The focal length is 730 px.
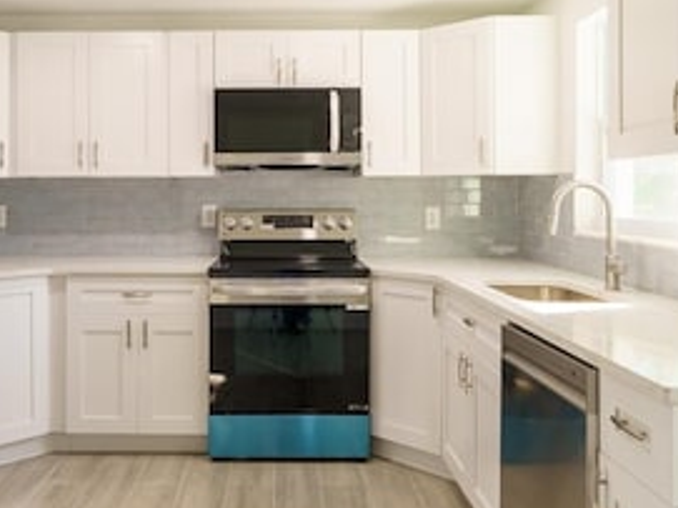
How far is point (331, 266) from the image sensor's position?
142 inches

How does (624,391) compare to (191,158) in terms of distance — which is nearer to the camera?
(624,391)

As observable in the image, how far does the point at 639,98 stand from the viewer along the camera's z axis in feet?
6.77

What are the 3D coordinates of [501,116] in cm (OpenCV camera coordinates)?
(76, -66, 349)

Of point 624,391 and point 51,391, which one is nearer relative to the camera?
point 624,391

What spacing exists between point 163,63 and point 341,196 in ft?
3.94

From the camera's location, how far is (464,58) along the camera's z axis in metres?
3.58

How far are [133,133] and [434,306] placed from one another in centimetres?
173

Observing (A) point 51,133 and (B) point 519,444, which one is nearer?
(B) point 519,444

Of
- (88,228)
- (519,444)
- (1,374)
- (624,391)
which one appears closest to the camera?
(624,391)

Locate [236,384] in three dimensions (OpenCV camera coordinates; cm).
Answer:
(-49, 59, 341)

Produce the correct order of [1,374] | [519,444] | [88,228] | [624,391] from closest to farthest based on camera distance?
[624,391] → [519,444] → [1,374] → [88,228]

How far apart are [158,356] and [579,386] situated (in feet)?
7.23

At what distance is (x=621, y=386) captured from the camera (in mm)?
1636

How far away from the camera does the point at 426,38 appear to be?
3.71 m

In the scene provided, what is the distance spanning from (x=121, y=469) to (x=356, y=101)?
6.84 ft

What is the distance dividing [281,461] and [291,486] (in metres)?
0.28

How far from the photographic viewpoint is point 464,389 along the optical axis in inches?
116

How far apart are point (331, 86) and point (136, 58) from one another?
102cm

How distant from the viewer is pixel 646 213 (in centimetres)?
294

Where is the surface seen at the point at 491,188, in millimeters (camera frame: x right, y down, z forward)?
(837, -378, 4139)

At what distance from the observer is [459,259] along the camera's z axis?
405 centimetres

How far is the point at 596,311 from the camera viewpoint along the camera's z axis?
2.25m
